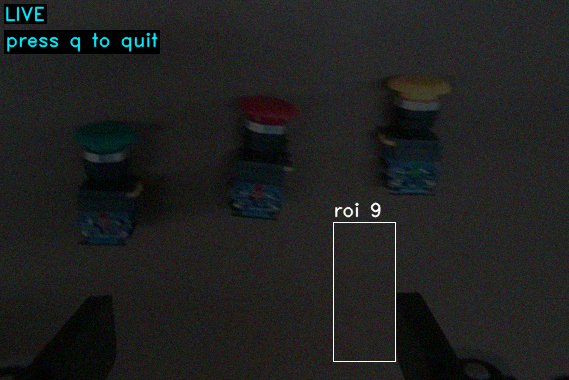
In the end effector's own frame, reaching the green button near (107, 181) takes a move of 10.4 centimeters to the left, 0.7 centimeters up and 15.0 centimeters forward.
